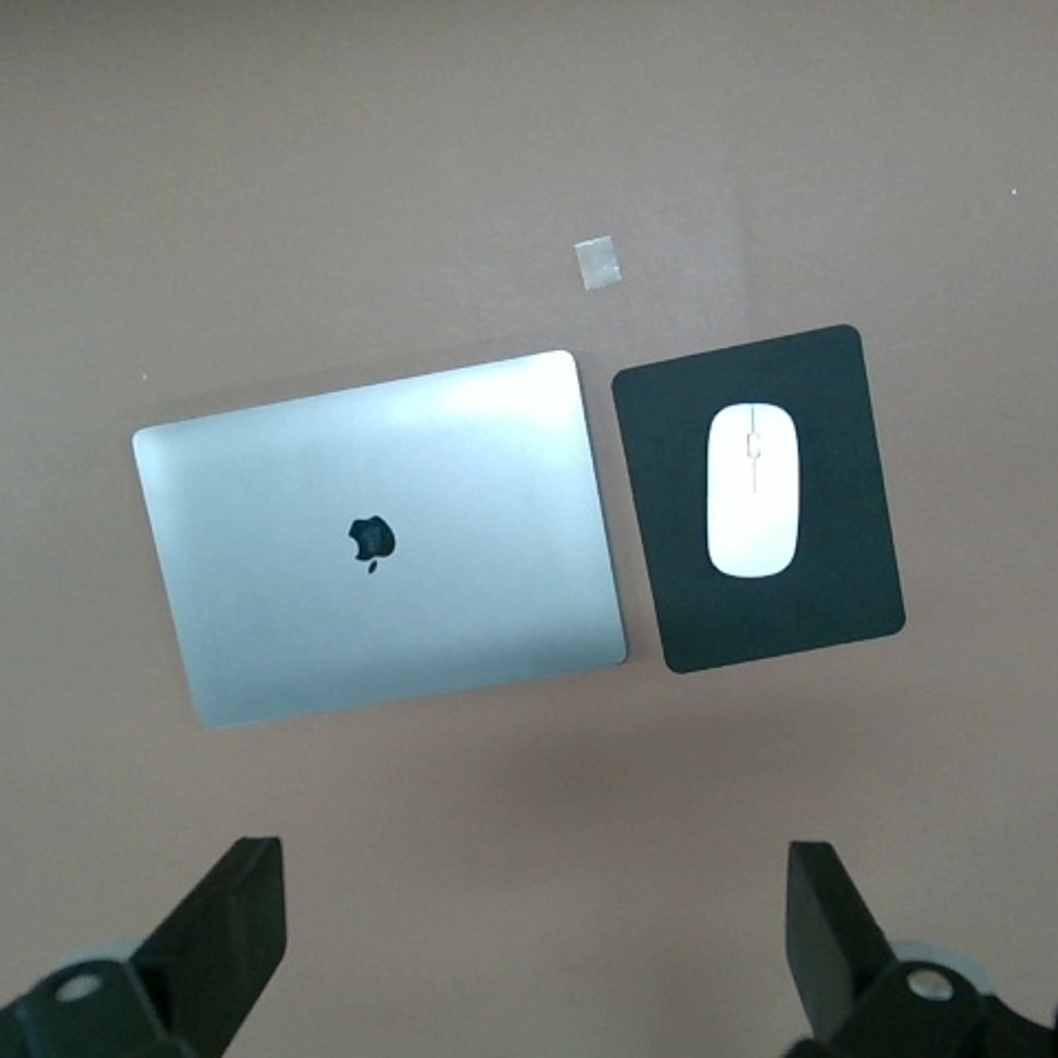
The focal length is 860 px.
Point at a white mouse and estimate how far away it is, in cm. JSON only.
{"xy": [752, 446], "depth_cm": 55.7}
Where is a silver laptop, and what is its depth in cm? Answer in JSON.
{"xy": [386, 541], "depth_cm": 56.7}
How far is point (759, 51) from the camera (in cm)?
52.9
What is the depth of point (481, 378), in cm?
55.3
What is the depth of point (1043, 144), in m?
0.528
